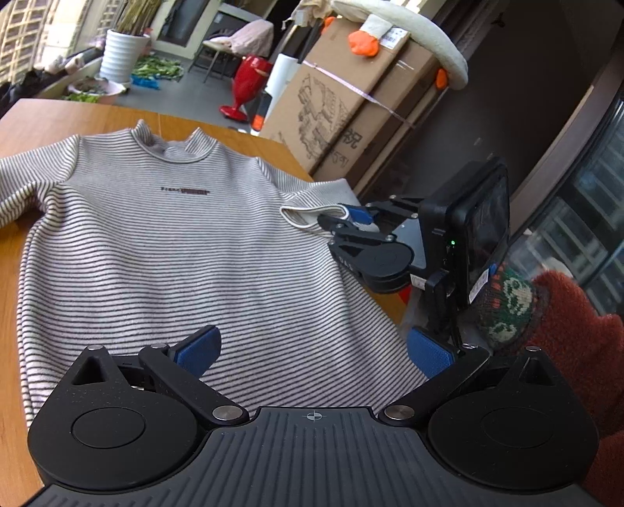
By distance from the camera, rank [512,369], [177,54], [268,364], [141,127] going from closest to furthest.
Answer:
[512,369]
[268,364]
[141,127]
[177,54]

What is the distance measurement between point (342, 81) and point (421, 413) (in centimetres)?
77.3

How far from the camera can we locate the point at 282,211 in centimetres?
34.0

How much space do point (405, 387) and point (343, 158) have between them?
2.003 feet

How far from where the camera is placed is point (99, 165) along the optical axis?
0.232 meters

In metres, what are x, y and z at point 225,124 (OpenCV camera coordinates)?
(-0.629, -0.957, 1.881)

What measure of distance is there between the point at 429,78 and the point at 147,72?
2448mm

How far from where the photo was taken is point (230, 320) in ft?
0.685

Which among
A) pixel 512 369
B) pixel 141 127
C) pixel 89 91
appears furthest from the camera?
pixel 89 91

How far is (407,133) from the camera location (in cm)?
78.0

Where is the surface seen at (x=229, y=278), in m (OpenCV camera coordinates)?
(-0.070, 0.017, 0.237)

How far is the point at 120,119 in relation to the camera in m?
0.327

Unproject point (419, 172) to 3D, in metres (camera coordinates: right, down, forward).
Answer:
(0.822, -0.659, 2.094)

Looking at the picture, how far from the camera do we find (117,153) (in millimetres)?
260

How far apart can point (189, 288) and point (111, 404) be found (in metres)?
0.163

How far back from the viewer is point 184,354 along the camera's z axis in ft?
0.324

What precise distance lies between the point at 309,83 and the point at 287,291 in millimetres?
805

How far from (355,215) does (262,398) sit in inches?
7.81

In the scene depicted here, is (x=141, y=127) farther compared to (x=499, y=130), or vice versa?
(x=499, y=130)

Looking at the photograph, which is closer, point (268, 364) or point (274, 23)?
point (268, 364)

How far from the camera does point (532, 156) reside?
7.576ft

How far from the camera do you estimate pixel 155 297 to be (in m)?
0.185

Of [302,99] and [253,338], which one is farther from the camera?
[302,99]
